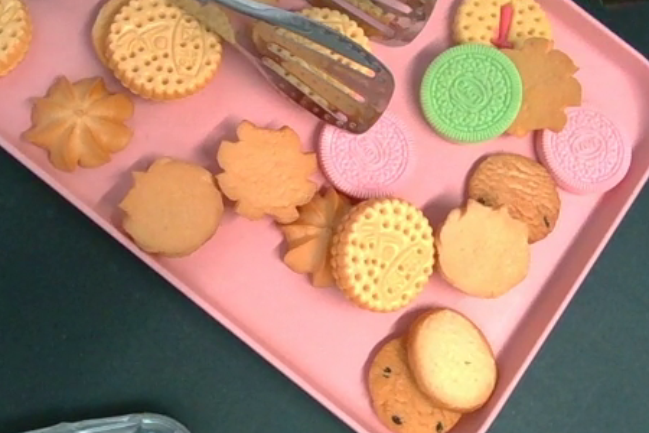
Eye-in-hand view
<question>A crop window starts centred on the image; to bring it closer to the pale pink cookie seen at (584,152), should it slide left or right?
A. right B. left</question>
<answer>A</answer>
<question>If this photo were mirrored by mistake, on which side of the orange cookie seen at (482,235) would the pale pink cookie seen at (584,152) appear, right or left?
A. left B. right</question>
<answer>A</answer>
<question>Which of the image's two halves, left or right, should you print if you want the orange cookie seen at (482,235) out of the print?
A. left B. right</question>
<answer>A</answer>
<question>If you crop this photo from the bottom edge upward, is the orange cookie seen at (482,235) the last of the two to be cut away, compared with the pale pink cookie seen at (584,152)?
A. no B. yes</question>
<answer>A</answer>
